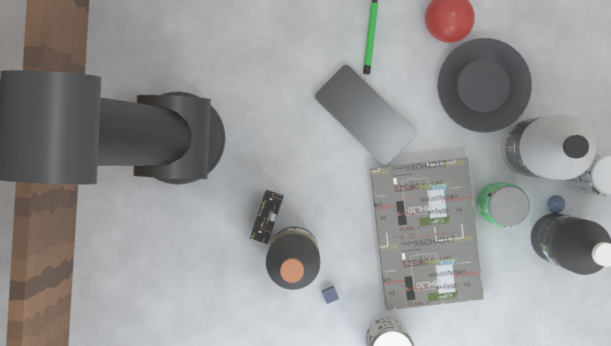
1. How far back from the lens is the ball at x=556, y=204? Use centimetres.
Approx. 172 centimetres
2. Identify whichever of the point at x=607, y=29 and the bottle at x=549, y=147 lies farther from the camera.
The point at x=607, y=29
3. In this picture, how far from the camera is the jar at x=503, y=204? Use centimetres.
Approx. 163 centimetres
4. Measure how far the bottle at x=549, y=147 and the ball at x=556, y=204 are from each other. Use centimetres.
Approx. 26 centimetres
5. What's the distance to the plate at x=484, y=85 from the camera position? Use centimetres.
Approx. 174 centimetres
